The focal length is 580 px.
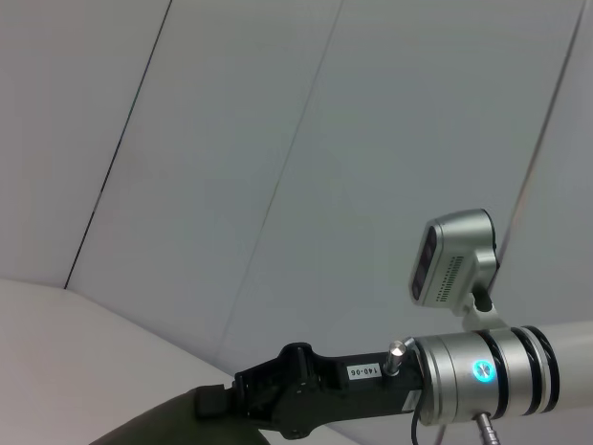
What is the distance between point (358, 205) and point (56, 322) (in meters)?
0.50

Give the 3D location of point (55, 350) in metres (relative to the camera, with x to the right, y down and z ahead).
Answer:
(-0.307, 0.164, 0.746)

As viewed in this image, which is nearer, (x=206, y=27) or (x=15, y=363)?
(x=15, y=363)

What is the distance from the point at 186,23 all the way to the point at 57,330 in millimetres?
666

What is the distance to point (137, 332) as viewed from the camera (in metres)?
1.01

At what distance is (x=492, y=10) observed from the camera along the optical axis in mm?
887

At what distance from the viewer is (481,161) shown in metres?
0.84

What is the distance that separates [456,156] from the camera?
2.821 ft

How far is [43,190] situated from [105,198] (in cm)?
13.1

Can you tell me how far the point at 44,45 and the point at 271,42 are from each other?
0.40 m

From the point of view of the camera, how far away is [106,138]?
1173mm

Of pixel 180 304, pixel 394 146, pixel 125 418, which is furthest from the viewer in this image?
pixel 180 304

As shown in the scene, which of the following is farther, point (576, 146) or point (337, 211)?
point (337, 211)

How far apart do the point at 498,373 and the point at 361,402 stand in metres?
0.09

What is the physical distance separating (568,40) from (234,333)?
67.2cm

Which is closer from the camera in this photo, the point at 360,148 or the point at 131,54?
the point at 360,148

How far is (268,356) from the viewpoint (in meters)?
0.94

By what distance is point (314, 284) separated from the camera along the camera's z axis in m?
0.93

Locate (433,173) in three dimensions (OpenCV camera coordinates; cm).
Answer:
(20.4, -7.3, 87.2)

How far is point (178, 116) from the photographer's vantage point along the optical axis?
115.0 cm

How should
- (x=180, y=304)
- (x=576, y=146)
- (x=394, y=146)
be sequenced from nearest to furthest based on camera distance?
(x=576, y=146) → (x=394, y=146) → (x=180, y=304)

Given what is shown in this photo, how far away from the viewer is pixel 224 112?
109.9cm

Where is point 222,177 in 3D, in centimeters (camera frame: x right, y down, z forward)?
(-13.6, -8.3, 106.9)
